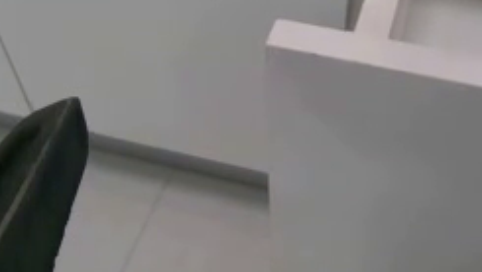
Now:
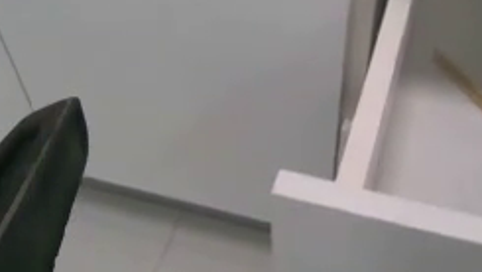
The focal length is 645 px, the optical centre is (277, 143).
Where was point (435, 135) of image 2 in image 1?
[458, 48]
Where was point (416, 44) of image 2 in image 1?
out of view
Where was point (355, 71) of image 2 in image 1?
out of view
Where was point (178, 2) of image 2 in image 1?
out of view
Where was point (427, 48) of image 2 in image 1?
out of view
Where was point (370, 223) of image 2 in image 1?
[394, 81]
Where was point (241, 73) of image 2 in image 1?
out of view
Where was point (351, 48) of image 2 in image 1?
out of view
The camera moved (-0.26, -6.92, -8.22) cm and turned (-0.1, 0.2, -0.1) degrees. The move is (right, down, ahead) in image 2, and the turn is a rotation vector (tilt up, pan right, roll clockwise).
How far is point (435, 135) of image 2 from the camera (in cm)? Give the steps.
Match in image 1: (458, 48)
Lens distortion: small
With the camera's turn undone = (458, 48) rotated by (0.1, -0.2, 0.1) degrees = (456, 47)
Shift in y = 47 − 135 = -88 px
Pixels from centre = 47 − 143 = -96 px
Depth = (focal length × move down − pixels from centre × move ahead) / shift = (645 × (-6.92) − (-96) × (-8.22)) / (-88) = (-4463.4 − 789.12) / (-88) = -5252.52 / (-88) = 59.7 cm
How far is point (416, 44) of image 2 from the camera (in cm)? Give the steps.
Match in image 1: out of view, so can't triangulate
Estimated depth ≈ 68.3 cm
